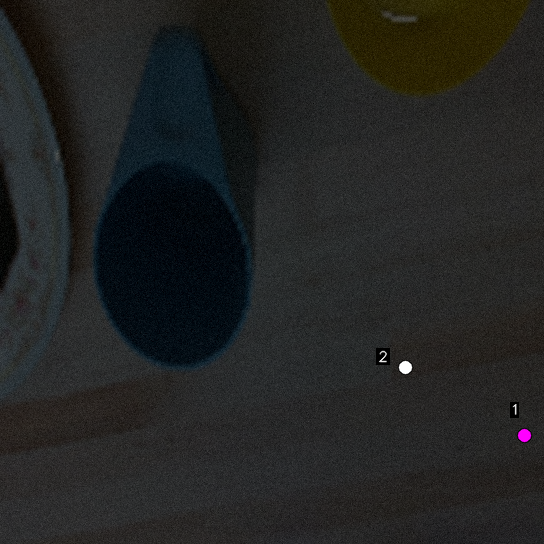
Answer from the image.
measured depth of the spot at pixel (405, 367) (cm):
39
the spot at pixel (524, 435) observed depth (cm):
41
